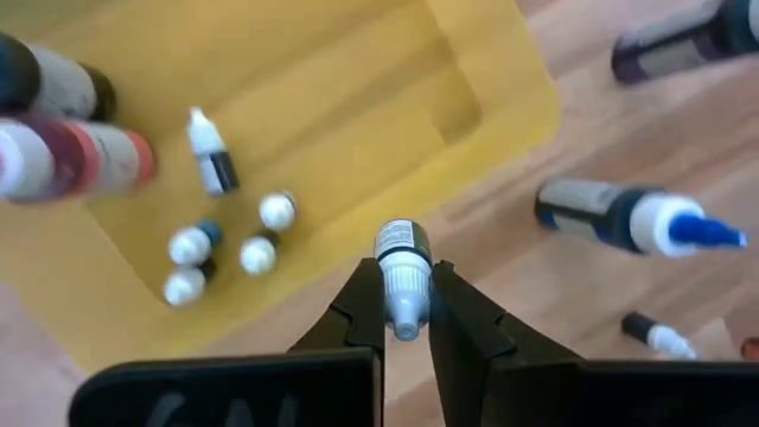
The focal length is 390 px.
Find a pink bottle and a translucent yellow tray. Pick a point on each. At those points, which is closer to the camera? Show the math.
Pink bottle: pixel (67, 155), depth ≈ 14.8 cm
Translucent yellow tray: pixel (372, 99), depth ≈ 23.7 cm
Comparison: 14.8 < 23.7
Closer to the camera: pink bottle
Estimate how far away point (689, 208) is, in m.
0.17
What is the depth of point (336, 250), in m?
0.25
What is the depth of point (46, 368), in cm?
23.6
